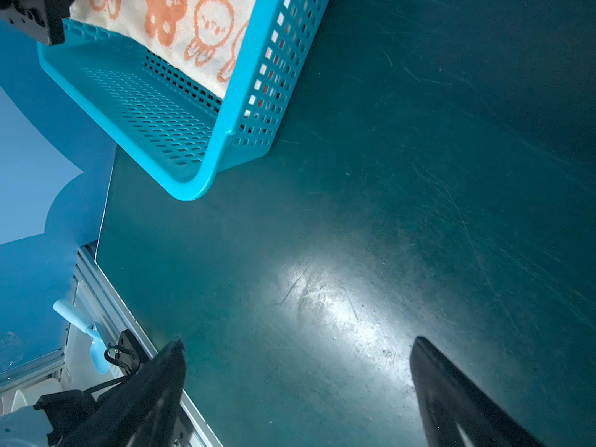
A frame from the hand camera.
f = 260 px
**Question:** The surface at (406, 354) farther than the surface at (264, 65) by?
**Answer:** approximately 1.8 inches

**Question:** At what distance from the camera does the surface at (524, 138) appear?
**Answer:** approximately 6.7 inches

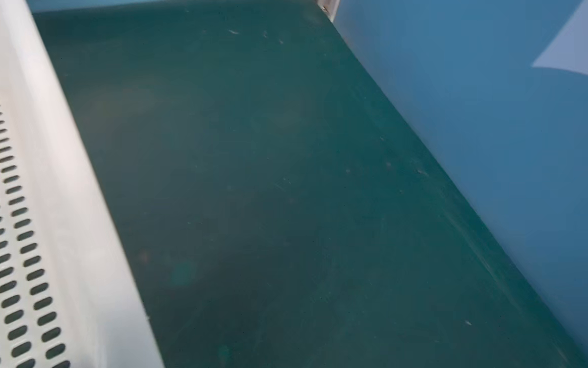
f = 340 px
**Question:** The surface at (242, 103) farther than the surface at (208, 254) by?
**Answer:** approximately 3.6 inches

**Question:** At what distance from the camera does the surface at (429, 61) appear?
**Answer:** approximately 14.1 inches

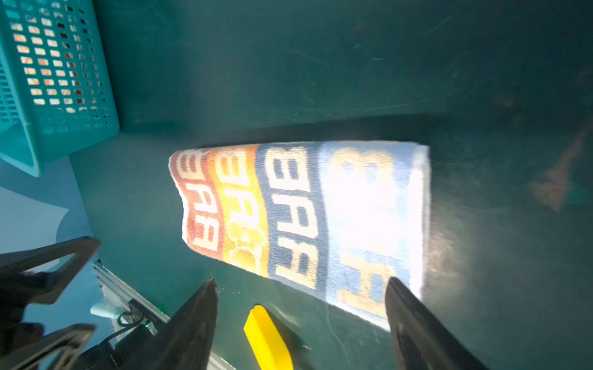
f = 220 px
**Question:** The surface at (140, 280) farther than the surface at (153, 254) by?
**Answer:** approximately 2.8 inches

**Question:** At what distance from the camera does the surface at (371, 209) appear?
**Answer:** approximately 6.1 inches

